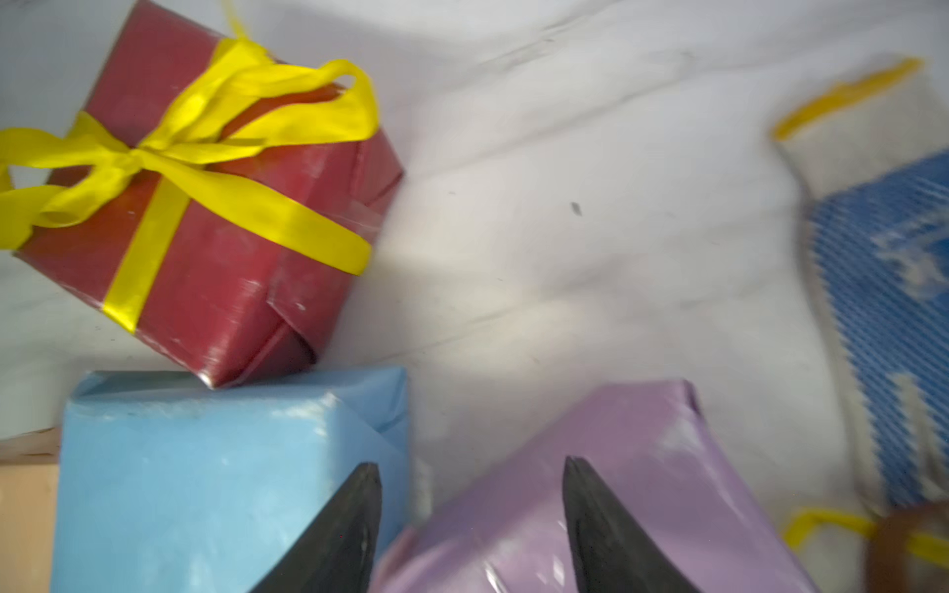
**When adding a border on one side to centre the dark red gift box at 245,303, which side is left without a border, left or right?**
Right

**To slide the yellow ribbon bow at 241,77 toward the centre of the photo, which side of it should you push on, left or right?**
Left

